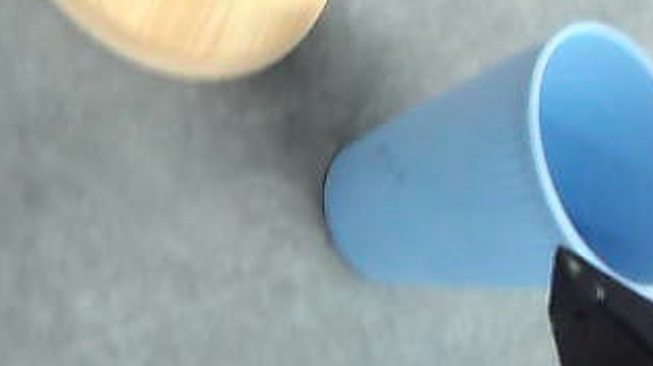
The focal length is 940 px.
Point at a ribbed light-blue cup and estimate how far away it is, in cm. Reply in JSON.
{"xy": [563, 145], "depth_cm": 34.2}
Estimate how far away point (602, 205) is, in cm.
33.1
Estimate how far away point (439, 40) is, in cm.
42.6
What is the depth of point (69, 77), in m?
0.31
